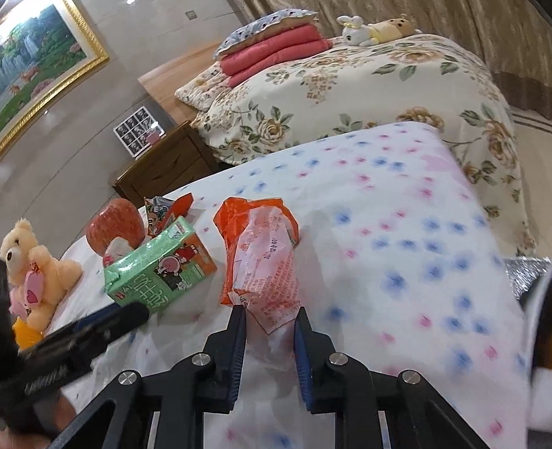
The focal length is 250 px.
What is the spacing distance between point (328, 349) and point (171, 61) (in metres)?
1.881

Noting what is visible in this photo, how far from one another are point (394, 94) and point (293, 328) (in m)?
0.731

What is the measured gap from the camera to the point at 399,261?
12.9cm

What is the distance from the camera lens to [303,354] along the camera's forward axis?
0.085m

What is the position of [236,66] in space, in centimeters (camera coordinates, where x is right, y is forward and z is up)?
(-19.9, 110.0, 84.8)

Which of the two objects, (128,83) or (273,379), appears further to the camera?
(128,83)

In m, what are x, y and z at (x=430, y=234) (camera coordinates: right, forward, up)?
(0.095, 0.130, -0.004)

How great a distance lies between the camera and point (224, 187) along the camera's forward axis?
30.4cm

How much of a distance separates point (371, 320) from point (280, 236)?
68 mm

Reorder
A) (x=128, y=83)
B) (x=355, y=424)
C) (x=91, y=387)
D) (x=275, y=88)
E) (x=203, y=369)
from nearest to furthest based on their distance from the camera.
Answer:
(x=355, y=424)
(x=203, y=369)
(x=91, y=387)
(x=275, y=88)
(x=128, y=83)

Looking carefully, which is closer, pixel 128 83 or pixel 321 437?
pixel 321 437

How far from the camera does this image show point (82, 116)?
3.465ft

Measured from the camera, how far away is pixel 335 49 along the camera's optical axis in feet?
2.905

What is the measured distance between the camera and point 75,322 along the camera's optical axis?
0.515 feet

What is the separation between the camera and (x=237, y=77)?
1.142m

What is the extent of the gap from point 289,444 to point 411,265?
0.115 metres

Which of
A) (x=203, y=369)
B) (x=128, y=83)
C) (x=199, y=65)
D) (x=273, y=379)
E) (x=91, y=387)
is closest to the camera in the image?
(x=203, y=369)

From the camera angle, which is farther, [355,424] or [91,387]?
[91,387]

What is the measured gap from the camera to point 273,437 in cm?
8.6

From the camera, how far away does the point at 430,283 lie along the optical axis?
0.362 ft

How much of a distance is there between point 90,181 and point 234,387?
1.634 meters

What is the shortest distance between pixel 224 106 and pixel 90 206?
102.2 cm

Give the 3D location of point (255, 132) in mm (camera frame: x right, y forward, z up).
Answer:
(-89, 1059, 420)
